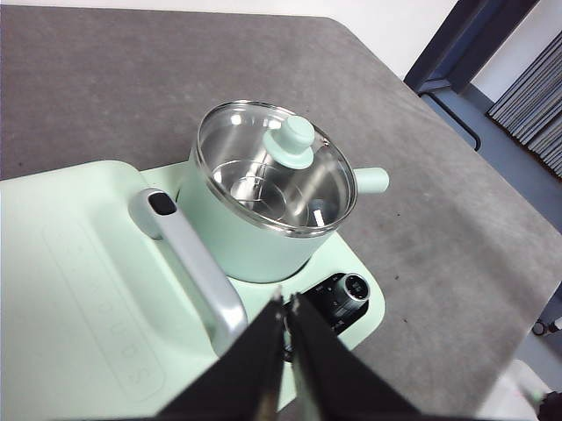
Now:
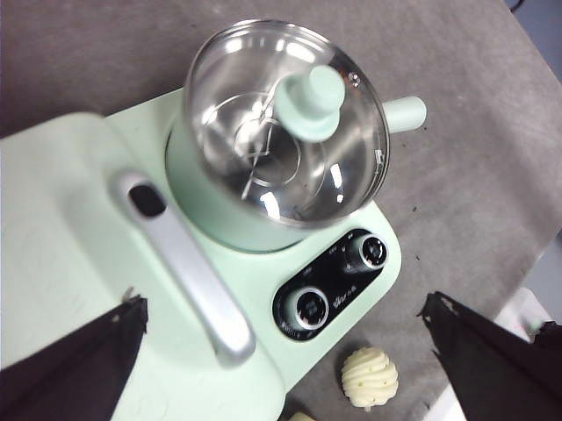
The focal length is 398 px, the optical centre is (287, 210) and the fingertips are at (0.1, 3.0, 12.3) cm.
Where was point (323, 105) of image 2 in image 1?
[299, 137]
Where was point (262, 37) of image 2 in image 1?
[253, 116]
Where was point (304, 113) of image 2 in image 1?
[286, 149]
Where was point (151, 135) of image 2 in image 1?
[164, 188]
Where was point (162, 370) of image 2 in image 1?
[162, 350]
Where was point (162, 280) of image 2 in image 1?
[169, 278]
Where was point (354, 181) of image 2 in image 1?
[329, 211]
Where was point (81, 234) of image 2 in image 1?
[104, 236]
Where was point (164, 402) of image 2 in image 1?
[162, 374]
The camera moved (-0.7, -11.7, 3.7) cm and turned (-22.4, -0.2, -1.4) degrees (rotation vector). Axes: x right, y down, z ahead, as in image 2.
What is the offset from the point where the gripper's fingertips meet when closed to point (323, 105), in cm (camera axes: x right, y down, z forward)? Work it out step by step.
Same point in image 1: (299, 137)
Lens distortion: small
With the camera's turn undone = (299, 137) rotated by (22.4, 0.2, 1.4) degrees = (307, -46)
Parallax in y = -46 − 105 = -151 px
Pixels from centre = -46 − 210 = -256 px
Depth = (focal length × move down − pixels from centre × move ahead) ÷ parallax = (398 × (-11.7) − (-256) × 3.7) ÷ (-151) = (-4656.6 − (-947.2)) ÷ (-151) = -3709.4 ÷ (-151) = 24.6 cm
Right of the camera = (x − centre x) × depth ÷ focal length = (323 − 287) × 24.6 ÷ 398 = 2.2 cm
Down from the camera = (y − centre y) × depth ÷ focal length = (105 − 210) × 24.6 ÷ 398 = -6.5 cm
Offset = (right, down, depth) − fingertips = (2.2, -6.5, 24.6) − (0.1, 3.0, 12.3) = (2.1, -9.5, 12.3) cm
Between the fingers? no
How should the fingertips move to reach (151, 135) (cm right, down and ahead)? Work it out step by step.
Same point in image 1: (164, 188)
Lens distortion: small
With the camera's turn undone = (164, 188) rotated by (22.4, 0.2, 1.4) degrees = (155, 16)
Parallax in y = 16 − 135 = -119 px
Pixels from centre = 16 − 210 = -194 px
Depth = (focal length × move down − pixels from centre × move ahead) ÷ parallax = (398 × (-11.7) − (-194) × 3.7) ÷ (-119) = (-4656.6 − (-717.8)) ÷ (-119) = -3938.8 ÷ (-119) = 33.1 cm
Right of the camera = (x − centre x) × depth ÷ focal length = (151 − 287) × 33.1 ÷ 398 = -11.3 cm
Down from the camera = (y − centre y) × depth ÷ focal length = (135 − 210) × 33.1 ÷ 398 = -6.2 cm
Offset = (right, down, depth) − fingertips = (-11.3, -6.2, 33.1) − (0.1, 3.0, 12.3) = (-11.4, -9.2, 20.8) cm
Between the fingers? no
